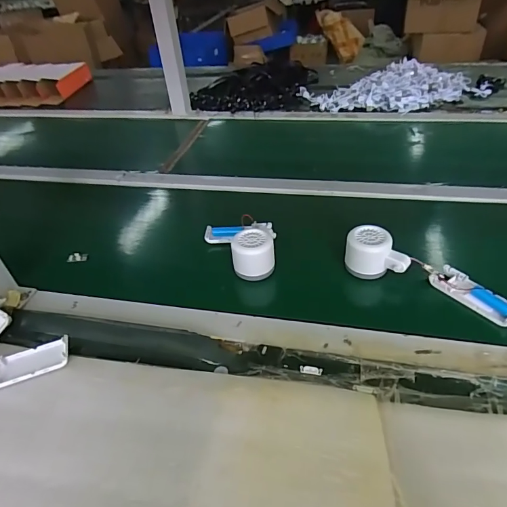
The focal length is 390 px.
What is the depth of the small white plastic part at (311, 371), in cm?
42.7
